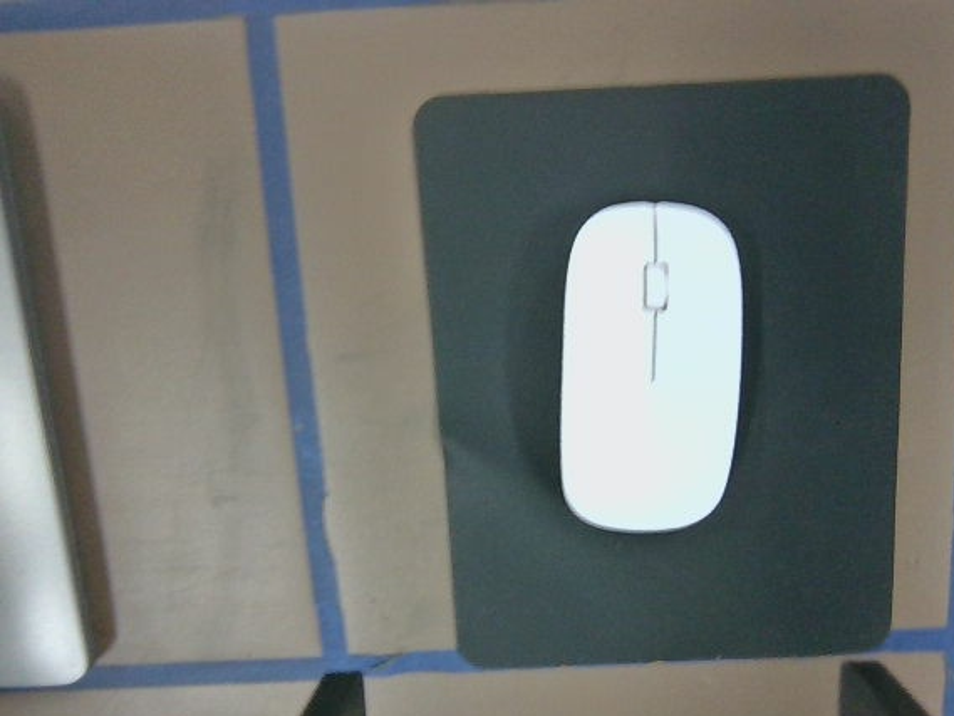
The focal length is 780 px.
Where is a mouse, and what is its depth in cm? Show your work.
Pixel: (649, 389)
Edge pixels: (645, 532), (657, 202)
Size in pixels = √((657 - 645)² + (532 - 202)²) = 330 px
Physical size ≈ 11.1 cm
Distance = focal length × physical size / size in pixels = 780 × 11.1 / 330 = 26.2 cm
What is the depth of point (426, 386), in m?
0.271
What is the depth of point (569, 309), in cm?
24.8
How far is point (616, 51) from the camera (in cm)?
25.0
